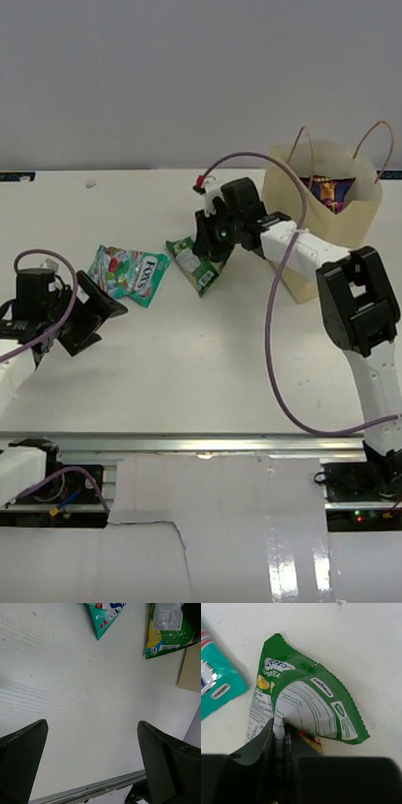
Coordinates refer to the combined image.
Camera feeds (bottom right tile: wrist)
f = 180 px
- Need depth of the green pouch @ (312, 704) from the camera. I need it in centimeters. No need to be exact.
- The camera is 12 cm from the green pouch @ (312, 704).
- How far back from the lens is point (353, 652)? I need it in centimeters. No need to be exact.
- 18 cm from the camera.
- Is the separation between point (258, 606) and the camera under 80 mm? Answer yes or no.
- no
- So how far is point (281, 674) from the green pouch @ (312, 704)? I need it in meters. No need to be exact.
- Looks like 0.04 m.
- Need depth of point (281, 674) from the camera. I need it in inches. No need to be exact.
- Point (281, 674) sits about 6 in away.
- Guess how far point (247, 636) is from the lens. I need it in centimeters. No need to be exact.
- 20 cm or so.
